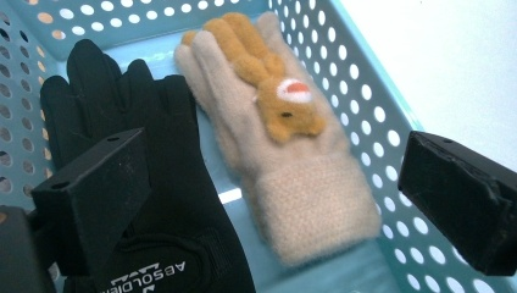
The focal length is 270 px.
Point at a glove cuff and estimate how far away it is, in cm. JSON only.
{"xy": [318, 216], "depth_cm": 14.4}
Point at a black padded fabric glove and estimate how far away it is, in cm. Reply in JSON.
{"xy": [178, 254], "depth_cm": 14.5}
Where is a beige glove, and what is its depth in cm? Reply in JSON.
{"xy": [309, 198], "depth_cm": 14.7}
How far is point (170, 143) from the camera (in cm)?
16.9
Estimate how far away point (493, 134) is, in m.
0.23
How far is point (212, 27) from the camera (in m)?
0.21
